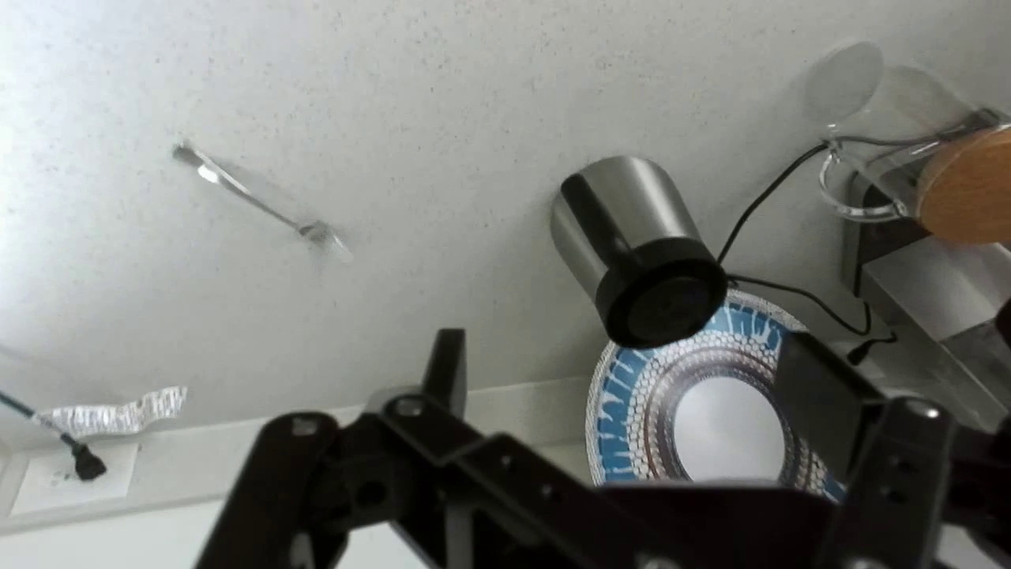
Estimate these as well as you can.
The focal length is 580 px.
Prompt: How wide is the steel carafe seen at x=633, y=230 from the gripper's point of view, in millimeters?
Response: 132 millimeters

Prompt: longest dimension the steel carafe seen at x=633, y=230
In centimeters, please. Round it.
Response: 22 centimeters

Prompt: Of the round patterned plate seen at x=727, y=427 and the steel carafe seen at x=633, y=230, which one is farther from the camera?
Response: The round patterned plate

